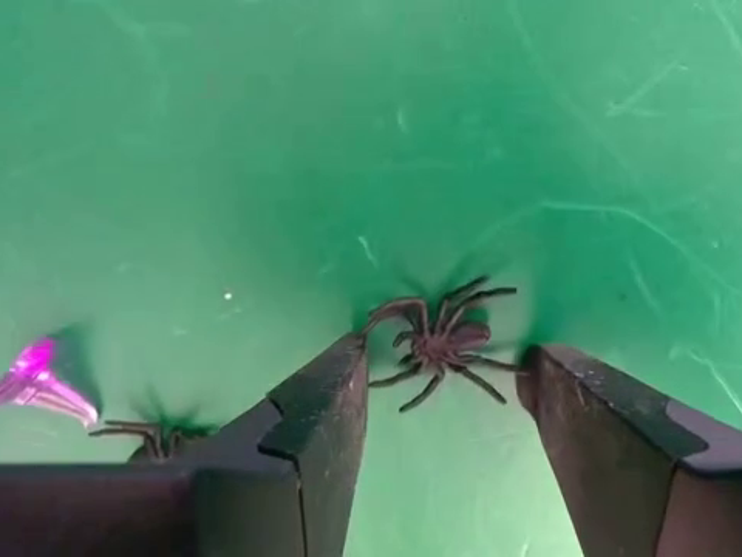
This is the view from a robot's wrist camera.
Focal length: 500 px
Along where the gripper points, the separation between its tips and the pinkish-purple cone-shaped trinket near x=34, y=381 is 0.005 m.
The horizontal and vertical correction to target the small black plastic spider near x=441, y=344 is 0.005 m to the left and 0.007 m up.
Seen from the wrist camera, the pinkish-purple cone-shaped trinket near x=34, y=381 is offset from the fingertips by 0.101 m to the left.
